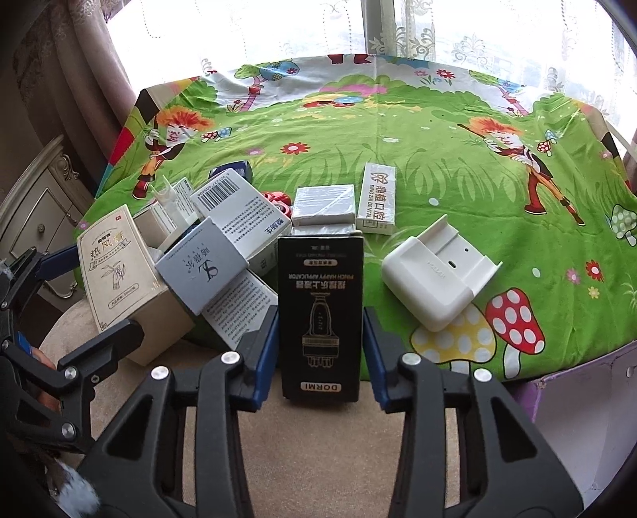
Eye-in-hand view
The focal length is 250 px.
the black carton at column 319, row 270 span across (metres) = 0.04
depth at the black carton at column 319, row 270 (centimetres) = 11
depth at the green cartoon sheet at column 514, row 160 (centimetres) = 25
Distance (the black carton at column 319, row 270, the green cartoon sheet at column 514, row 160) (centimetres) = 33
